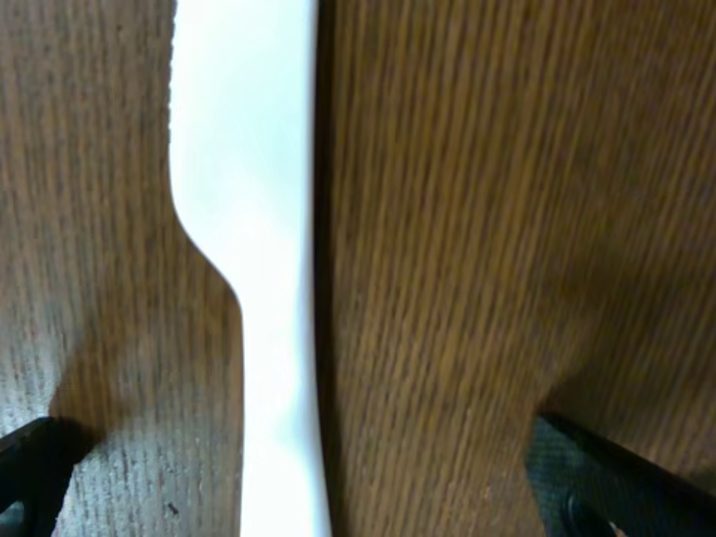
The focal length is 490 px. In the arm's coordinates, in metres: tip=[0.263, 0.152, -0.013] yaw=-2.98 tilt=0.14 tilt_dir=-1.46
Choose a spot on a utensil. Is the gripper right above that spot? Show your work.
Utensil: pixel (242, 64)
Spot straight below the gripper: (297, 438)
Gap right in the picture ≈ -0.009 m
Gap up in the picture ≈ 0.068 m
Picture right, in the arm's axes = (cos(yaw), sin(yaw)) = (cos(-2.98), sin(-2.98)) = (-0.987, -0.161)
Picture up, in the arm's axes = (-sin(yaw), cos(yaw)) = (0.161, -0.987)
Move = gap right * picture right + gap up * picture up = -0.009 * (-0.987, -0.161) + 0.068 * (0.161, -0.987) = (0.020, -0.066) m
Goal = tip + move = (0.263, 0.152) + (0.020, -0.066) = (0.283, 0.086) m
Length of the move = sqrt(0.020^2 + (-0.066)^2) = 0.069 m
Lined up (within 0.02 m)? 0.069 >= 0.02, so no
